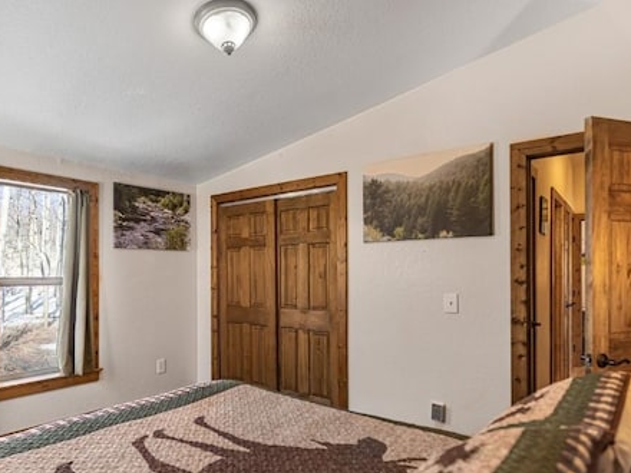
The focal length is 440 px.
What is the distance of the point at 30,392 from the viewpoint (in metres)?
3.06

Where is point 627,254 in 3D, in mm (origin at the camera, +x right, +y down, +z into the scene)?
(1452, 94, 2286)

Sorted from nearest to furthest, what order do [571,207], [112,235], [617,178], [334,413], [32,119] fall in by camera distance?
1. [334,413]
2. [617,178]
3. [32,119]
4. [112,235]
5. [571,207]

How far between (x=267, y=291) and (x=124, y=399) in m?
1.63

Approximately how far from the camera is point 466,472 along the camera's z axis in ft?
2.47

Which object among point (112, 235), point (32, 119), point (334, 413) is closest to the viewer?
point (334, 413)

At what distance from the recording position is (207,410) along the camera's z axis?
72.1 inches

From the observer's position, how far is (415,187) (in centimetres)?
328

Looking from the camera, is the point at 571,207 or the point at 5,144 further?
the point at 571,207

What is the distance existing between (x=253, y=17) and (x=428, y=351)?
7.83 feet

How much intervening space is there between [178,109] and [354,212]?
155 centimetres

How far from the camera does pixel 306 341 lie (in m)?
3.85

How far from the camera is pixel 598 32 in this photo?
274cm

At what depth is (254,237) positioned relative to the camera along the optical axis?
4186 millimetres

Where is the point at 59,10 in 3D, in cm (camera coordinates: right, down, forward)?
(-116, -102, 190)

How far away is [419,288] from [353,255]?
0.58 meters

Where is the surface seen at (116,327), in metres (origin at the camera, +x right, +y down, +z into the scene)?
(-1.78, 0.82, 3.69)

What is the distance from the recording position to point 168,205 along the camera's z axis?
4.24 metres

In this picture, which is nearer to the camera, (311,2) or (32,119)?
(311,2)

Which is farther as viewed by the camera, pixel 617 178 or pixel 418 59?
pixel 418 59

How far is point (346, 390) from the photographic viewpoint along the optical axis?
3511 millimetres

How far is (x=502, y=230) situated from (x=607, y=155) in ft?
2.60

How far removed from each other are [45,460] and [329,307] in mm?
2631
